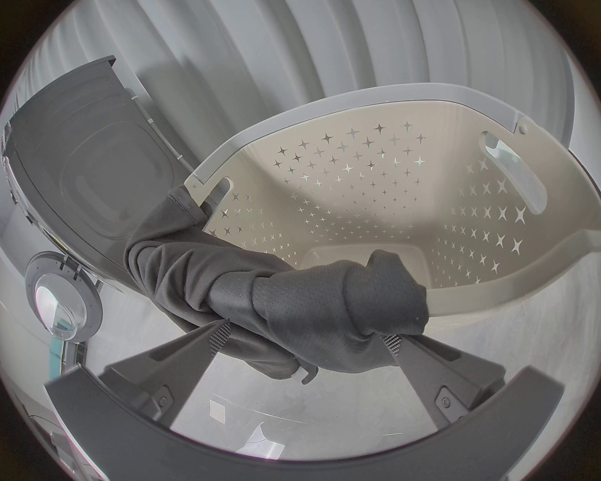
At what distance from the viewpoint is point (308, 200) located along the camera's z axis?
348mm

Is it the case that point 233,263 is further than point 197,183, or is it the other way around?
point 197,183

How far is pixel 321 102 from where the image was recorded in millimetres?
189

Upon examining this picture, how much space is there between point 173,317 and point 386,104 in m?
0.331

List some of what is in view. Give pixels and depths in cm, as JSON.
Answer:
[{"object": "basket", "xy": [351, 103], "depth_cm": 17.9}]

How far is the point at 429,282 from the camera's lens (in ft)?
1.003

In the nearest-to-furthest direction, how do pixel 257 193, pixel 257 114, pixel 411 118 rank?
1. pixel 411 118
2. pixel 257 193
3. pixel 257 114

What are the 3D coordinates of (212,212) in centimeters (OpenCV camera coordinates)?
(-13.7, -4.2, 23.0)

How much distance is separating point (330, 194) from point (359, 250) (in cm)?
19.2

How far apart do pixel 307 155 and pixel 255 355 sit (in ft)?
0.960

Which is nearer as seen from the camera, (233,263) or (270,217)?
(233,263)

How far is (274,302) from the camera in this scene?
7.3 cm

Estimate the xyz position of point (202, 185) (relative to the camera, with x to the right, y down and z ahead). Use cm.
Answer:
(-14.5, -8.0, 21.0)

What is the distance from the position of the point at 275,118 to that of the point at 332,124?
90mm

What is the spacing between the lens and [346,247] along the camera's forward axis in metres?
0.449

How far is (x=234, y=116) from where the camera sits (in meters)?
0.449

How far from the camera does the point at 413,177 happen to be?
23.4 cm

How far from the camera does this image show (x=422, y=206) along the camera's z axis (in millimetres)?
268
